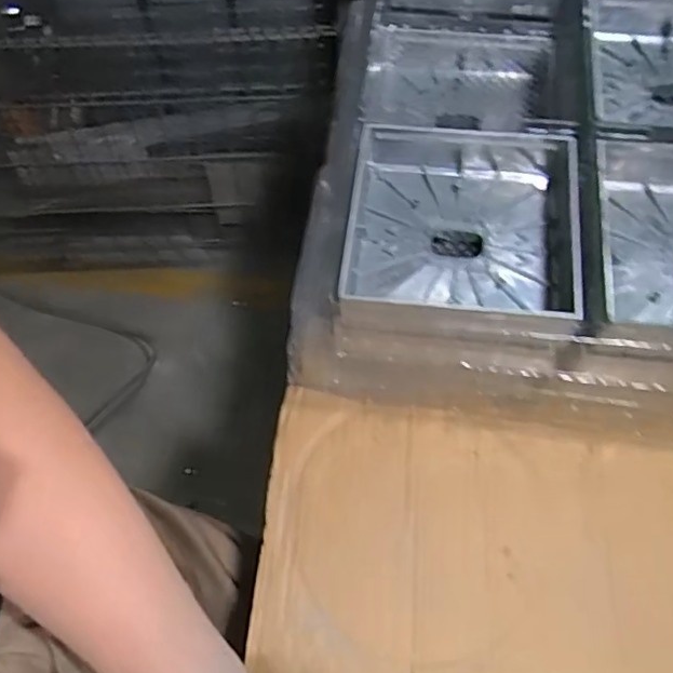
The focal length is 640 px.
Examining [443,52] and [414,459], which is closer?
[414,459]

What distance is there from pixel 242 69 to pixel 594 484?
3.388 feet

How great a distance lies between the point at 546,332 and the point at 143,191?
3.567 feet

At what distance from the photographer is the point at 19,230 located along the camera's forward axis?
1347mm

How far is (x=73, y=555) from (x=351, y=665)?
178mm

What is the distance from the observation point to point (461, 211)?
431 millimetres

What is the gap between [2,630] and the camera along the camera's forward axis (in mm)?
305

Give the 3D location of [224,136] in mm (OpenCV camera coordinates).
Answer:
(-193, -344, 1117)

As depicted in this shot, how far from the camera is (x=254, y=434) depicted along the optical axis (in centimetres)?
119.5

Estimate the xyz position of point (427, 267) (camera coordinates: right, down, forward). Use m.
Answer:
(0.058, -0.044, 0.406)

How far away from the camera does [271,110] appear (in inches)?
42.67

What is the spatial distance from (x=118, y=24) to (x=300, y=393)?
3.123 ft

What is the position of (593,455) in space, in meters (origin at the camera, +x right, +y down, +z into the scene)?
(0.174, 0.081, 0.424)

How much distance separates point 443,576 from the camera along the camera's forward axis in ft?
1.286

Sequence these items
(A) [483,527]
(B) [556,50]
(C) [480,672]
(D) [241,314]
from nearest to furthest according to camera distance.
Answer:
(C) [480,672]
(A) [483,527]
(B) [556,50]
(D) [241,314]

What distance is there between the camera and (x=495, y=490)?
0.414 meters

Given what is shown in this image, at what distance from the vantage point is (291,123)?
1096 millimetres

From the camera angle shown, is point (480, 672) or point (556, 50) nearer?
point (480, 672)

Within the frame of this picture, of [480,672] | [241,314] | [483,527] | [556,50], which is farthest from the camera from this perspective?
[241,314]

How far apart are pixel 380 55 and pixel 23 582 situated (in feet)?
1.587

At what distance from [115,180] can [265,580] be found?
1.044 metres

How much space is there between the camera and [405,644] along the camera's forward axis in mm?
372
